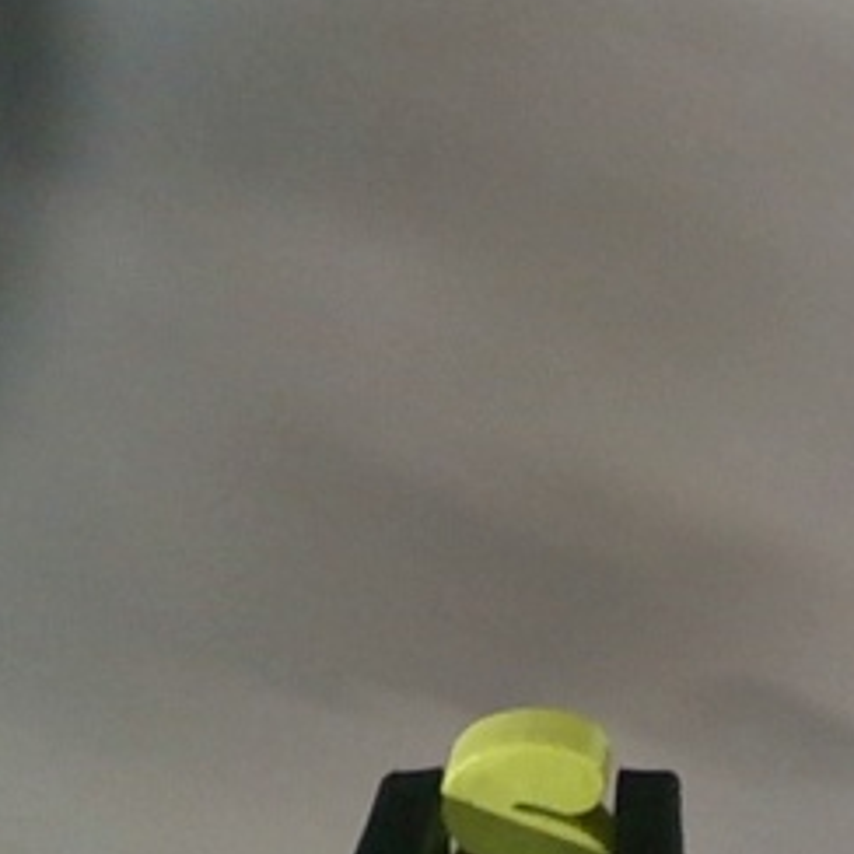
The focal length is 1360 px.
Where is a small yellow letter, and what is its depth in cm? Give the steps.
Position in the image: (530, 803)
Endpoints: (442, 820), (610, 820)
Span in the image = 610 - 442 = 168 px
Real span ≈ 1.8 cm
Distance from the camera = focal length · real span / span in the image = 1360 · 1.8 / 168 = 14.6 cm
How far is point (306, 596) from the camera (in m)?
0.201
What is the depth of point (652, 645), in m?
0.195
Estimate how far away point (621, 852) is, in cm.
14.1
